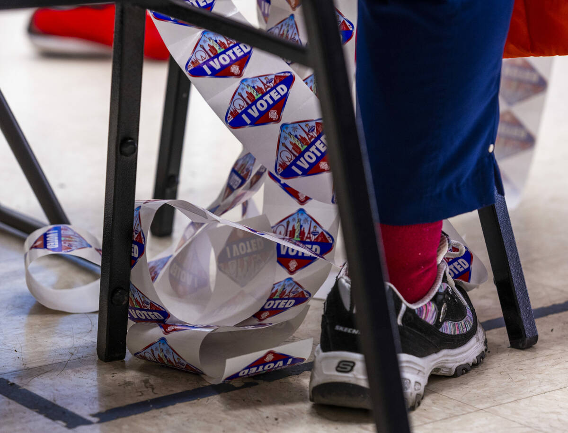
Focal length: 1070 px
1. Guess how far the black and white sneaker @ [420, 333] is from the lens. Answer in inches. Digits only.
49.1
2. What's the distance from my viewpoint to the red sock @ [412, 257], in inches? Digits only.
49.2
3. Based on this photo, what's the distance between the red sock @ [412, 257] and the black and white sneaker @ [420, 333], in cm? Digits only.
8.9
